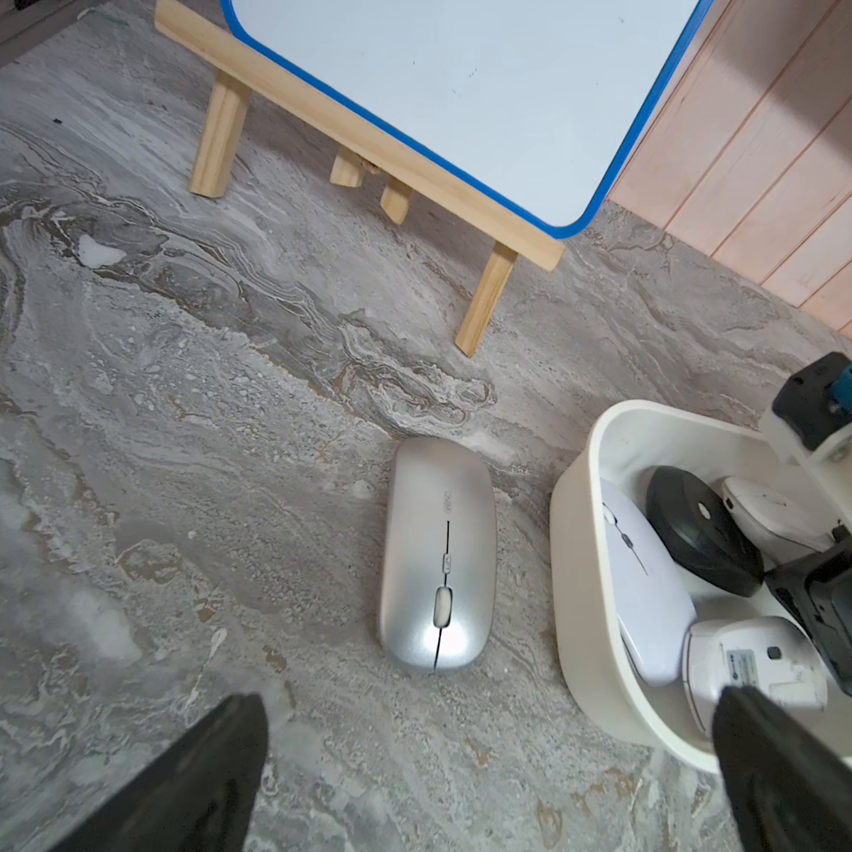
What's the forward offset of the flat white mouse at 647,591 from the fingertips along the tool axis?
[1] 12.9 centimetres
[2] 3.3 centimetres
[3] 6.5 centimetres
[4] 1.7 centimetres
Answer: 1
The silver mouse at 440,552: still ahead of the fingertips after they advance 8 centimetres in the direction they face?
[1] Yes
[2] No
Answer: 1
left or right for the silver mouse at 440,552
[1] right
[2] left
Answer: 2
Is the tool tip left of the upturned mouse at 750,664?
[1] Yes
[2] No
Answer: 1
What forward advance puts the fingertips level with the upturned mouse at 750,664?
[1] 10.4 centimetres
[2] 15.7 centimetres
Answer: 1
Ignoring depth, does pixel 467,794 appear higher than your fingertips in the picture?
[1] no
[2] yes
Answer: 1
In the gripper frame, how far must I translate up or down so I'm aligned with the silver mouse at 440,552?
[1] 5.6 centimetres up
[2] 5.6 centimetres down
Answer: 2
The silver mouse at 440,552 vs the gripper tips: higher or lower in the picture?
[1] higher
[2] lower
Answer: 1
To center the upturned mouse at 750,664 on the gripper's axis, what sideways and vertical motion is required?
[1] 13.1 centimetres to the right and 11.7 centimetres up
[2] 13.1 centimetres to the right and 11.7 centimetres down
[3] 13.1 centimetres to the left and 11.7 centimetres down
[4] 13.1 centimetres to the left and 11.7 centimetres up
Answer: 2
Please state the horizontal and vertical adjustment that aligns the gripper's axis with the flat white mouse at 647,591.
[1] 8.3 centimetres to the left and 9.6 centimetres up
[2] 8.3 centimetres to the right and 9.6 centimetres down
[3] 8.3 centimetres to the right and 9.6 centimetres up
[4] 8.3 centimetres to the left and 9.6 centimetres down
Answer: 2
